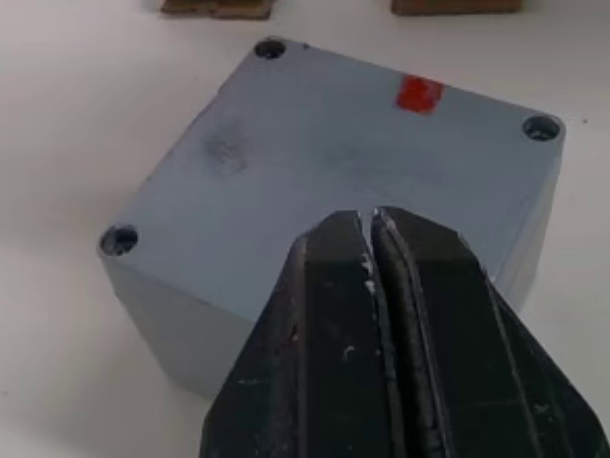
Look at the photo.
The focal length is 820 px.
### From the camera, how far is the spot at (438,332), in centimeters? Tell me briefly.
The camera sees the spot at (438,332) at a depth of 6.9 centimeters.

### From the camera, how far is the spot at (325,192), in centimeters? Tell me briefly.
The camera sees the spot at (325,192) at a depth of 16.7 centimeters.

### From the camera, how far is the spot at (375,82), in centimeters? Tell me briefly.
The camera sees the spot at (375,82) at a depth of 18.3 centimeters.

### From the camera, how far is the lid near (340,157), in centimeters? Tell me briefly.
The camera sees the lid near (340,157) at a depth of 17.1 centimeters.

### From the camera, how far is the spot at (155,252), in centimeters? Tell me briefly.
The camera sees the spot at (155,252) at a depth of 16.4 centimeters.

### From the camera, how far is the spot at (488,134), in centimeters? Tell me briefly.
The camera sees the spot at (488,134) at a depth of 17.2 centimeters.

